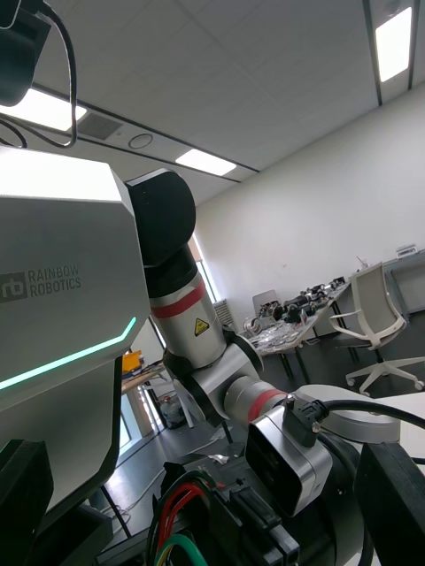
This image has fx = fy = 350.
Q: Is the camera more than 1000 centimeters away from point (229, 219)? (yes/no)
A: no
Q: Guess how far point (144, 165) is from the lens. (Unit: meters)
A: Around 4.234 meters.
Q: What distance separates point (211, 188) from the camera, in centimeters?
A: 573.4 centimeters or so.
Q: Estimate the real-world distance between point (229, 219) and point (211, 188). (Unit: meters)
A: ~0.621 meters
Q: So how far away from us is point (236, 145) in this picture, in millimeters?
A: About 4458 millimeters.
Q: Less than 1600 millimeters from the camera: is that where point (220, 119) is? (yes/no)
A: no
